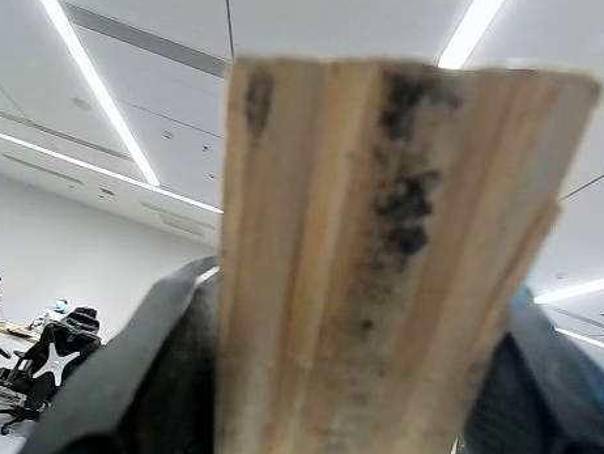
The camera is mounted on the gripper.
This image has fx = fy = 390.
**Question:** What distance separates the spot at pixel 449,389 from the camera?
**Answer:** 0.065 m

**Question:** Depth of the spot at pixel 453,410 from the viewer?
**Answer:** 0.067 m

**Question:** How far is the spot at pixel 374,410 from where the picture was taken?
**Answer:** 0.067 m

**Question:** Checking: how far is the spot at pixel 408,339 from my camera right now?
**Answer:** 0.061 m

